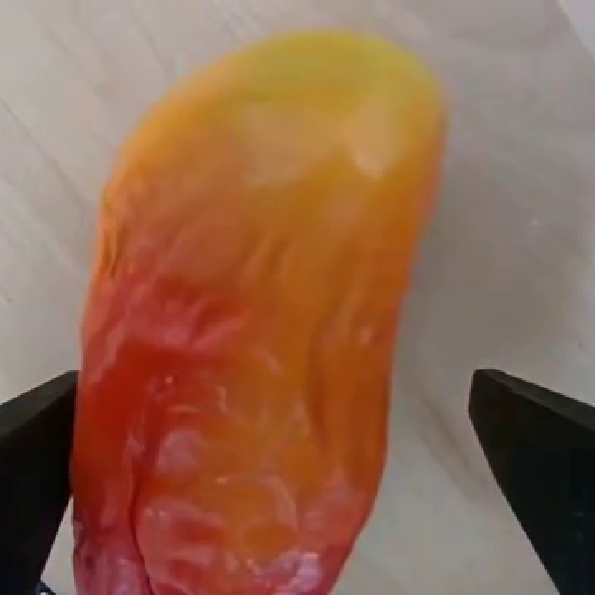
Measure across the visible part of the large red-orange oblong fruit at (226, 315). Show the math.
Physical size ≈ 4.8 cm
Opposite edges: (88, 292), (393, 343)
Apparent size = √((393 - 88)² + (343 - 292)²) = 309 px
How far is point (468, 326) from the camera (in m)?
0.12
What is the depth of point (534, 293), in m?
0.11
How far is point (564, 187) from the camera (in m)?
0.10
